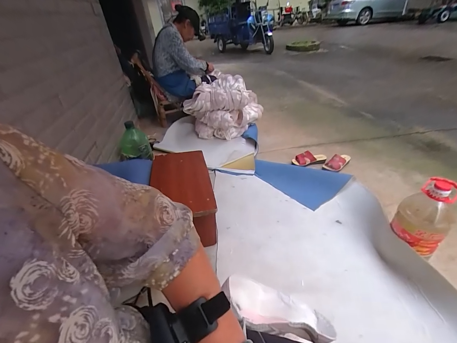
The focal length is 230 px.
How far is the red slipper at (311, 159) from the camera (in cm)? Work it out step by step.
Edge pixels: (291, 162), (326, 156)
Real span parallel to the image plane ≈ 22.0 cm
Apparent span = sqrt((326 - 291)^2 + (162 - 156)^2) = 36 px
Depth = focal length * real span / apparent span = 230 * 22.0 / 36 = 140.6 cm
